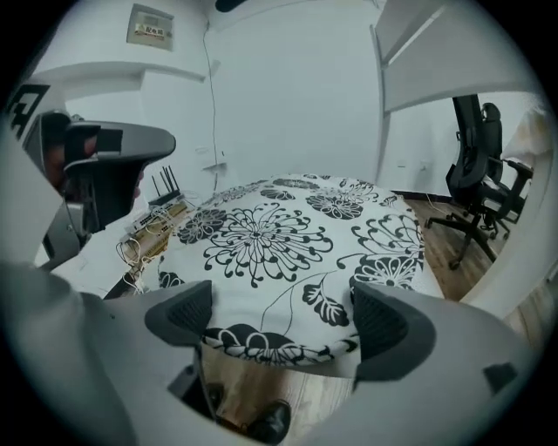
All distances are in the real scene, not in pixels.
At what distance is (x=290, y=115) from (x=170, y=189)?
112.2 centimetres

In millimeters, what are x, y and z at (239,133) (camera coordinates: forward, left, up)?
(1150, 378, 868)

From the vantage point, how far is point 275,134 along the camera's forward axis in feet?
3.530

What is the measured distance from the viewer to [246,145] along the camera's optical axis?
47.28 inches

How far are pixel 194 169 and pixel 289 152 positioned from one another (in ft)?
2.793

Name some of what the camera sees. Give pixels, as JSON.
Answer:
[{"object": "cushion", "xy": [280, 234]}, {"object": "black office chair", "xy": [479, 174]}]

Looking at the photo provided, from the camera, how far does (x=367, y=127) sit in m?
0.816

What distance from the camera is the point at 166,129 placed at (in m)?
0.692

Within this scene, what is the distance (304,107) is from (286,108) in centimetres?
15.5

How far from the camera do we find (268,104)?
36.96 inches

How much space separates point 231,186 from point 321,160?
96.9 centimetres

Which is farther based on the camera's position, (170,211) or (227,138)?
(227,138)

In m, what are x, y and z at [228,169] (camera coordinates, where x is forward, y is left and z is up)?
(1.318, 0.519, 0.553)

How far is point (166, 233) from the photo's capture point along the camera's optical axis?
638 mm

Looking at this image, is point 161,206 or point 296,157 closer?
point 161,206

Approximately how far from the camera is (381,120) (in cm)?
74.1

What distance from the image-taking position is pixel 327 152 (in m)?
1.037

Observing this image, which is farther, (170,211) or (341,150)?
(341,150)
